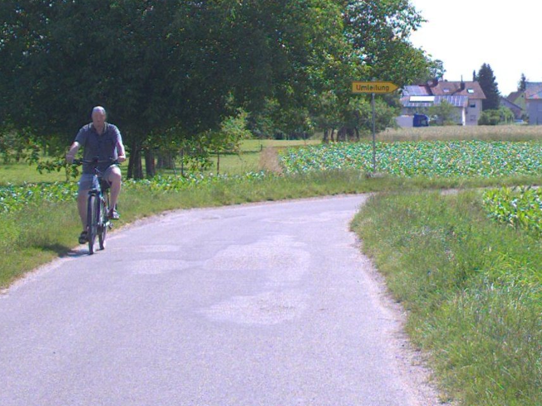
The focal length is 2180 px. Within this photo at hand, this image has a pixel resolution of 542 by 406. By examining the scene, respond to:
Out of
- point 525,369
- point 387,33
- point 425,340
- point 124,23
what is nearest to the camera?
point 525,369

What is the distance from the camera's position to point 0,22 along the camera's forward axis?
226 ft

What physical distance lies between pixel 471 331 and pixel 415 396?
2365 millimetres

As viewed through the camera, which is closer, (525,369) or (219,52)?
(525,369)

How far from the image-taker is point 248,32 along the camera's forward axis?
64063 mm

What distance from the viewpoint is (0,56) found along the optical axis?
223ft

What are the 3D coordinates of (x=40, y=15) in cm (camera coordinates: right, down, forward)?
(-692, -559, 6561)

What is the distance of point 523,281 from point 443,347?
7.35 feet

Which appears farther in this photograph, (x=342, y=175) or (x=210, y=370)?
(x=342, y=175)

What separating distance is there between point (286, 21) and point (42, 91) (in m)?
7.61

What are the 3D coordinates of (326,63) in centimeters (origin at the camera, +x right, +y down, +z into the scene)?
(175, -440, 6895)

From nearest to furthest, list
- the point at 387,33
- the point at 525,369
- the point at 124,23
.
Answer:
the point at 525,369, the point at 124,23, the point at 387,33

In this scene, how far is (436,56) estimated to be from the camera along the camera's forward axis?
71.8 m

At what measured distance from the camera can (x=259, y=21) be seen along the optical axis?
64109 millimetres

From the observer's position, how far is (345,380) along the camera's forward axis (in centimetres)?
1332

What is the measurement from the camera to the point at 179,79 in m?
65.9

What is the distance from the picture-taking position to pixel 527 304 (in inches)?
607

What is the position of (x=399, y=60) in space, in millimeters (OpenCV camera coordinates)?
(4243, -4651, 71591)

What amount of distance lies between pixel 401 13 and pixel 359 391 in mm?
59309

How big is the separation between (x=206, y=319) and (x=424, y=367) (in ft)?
11.6

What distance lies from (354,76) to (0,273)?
45.6 meters

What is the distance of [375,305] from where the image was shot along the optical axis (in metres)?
18.7

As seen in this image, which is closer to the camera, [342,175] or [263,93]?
[342,175]
